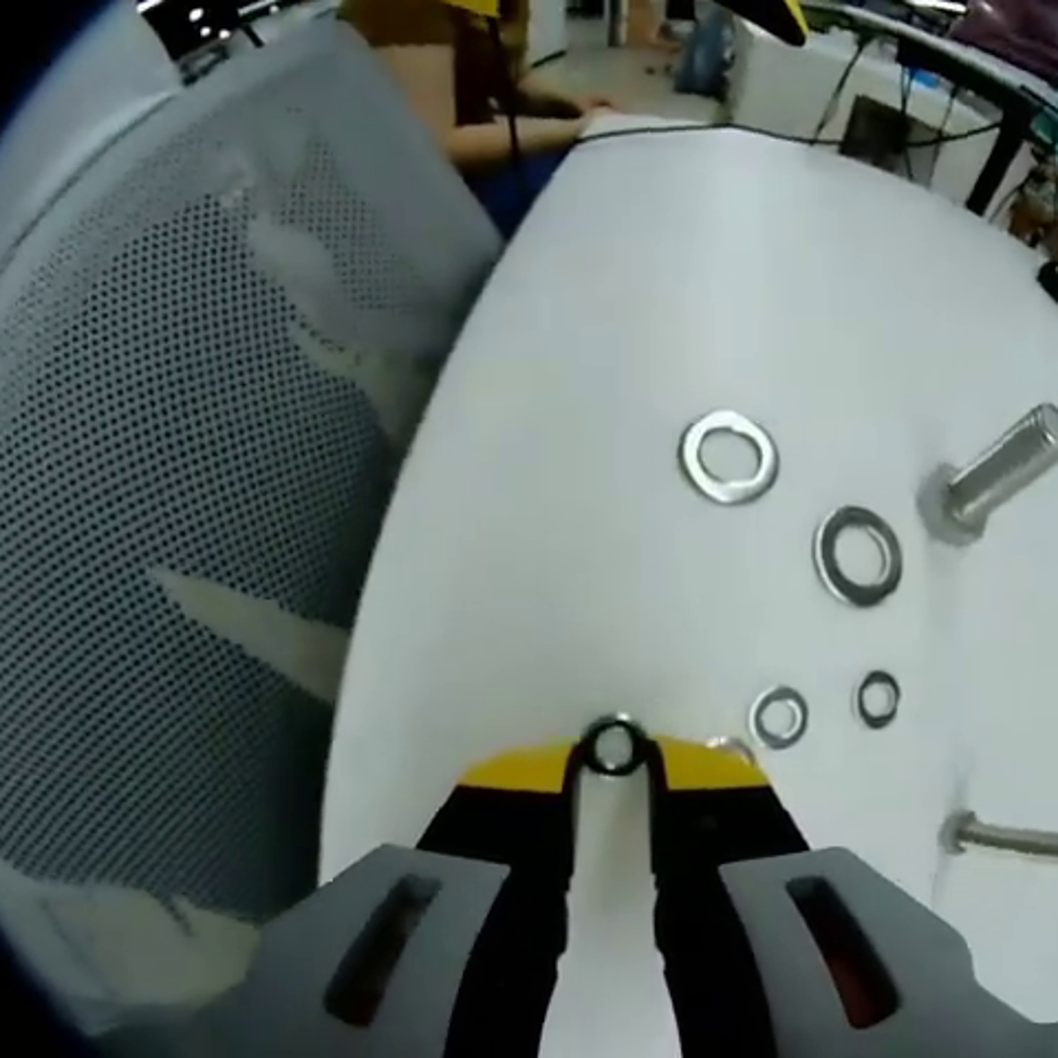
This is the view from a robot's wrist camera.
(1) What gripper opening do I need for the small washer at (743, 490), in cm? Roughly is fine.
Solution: 3
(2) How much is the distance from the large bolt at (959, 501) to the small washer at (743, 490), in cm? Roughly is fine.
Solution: 8
